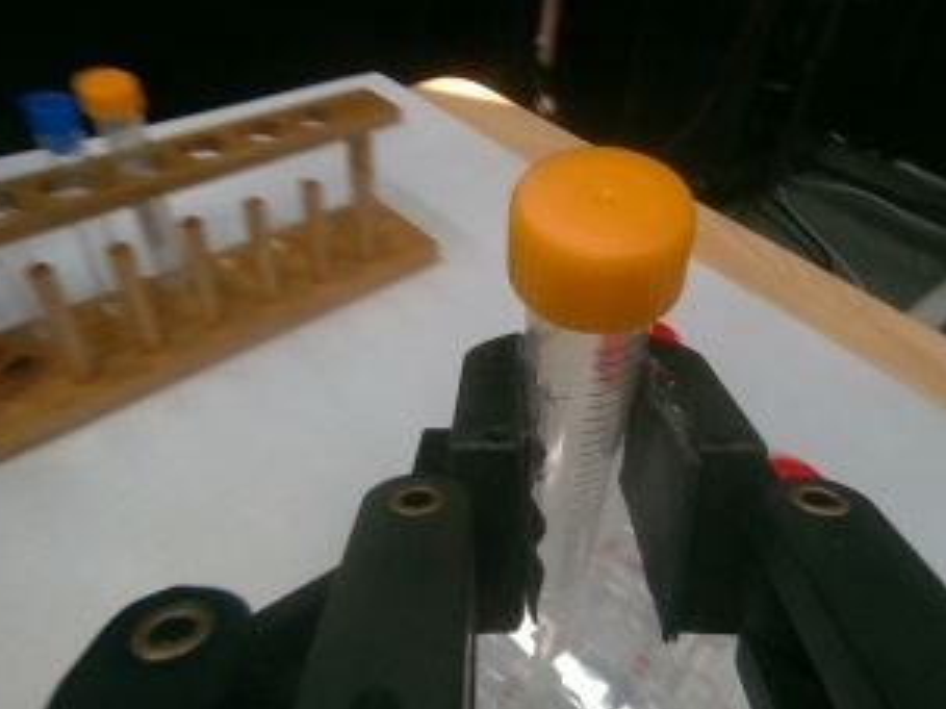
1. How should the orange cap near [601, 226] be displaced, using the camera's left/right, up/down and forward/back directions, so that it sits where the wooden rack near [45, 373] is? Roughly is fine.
21 cm to the left, 2 cm down and 24 cm forward
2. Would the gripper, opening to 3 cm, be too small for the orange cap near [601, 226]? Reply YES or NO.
NO
